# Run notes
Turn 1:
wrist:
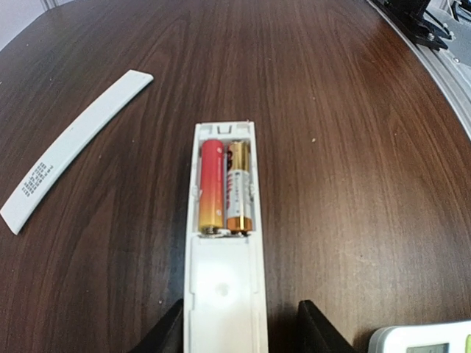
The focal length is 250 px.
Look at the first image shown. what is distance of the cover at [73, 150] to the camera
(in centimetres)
13.7 cm.
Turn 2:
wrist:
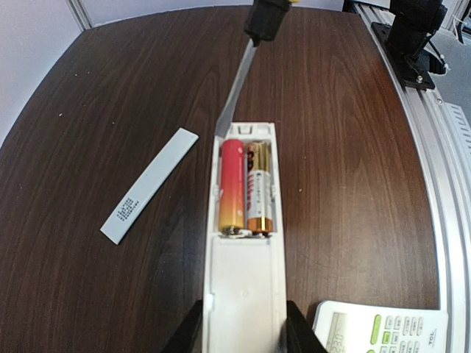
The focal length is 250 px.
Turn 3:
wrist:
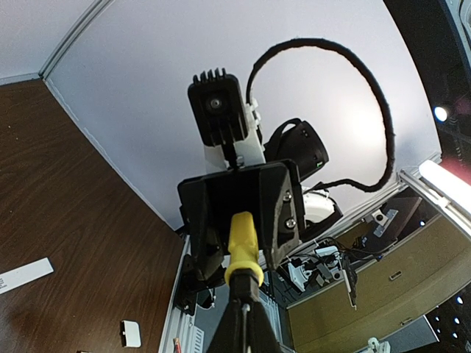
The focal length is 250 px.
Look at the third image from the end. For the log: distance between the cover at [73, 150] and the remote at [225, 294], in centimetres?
13.4 cm.
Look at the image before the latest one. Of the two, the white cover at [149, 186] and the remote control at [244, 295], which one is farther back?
The white cover.
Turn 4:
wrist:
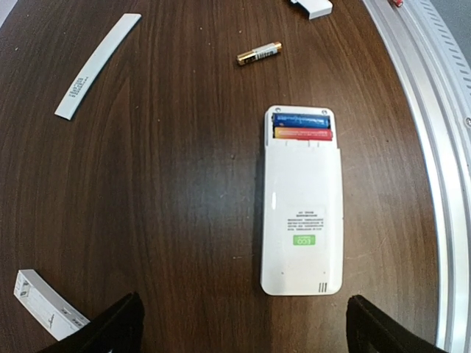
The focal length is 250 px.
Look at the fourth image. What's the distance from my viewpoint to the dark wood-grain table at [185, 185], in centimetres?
18.7 cm.
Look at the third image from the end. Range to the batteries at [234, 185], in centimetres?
10.2 cm.
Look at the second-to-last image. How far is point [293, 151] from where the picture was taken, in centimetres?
26.4 cm.
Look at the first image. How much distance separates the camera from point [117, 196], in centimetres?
12.5 cm.
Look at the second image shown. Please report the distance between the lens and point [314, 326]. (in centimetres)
17.4 cm.
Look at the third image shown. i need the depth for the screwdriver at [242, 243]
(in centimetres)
13.4 cm.
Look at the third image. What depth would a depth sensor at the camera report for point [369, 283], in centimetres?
245.5 cm.
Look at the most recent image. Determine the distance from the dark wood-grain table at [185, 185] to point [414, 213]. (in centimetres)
18.8 cm.
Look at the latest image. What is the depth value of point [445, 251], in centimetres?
16.0 cm.
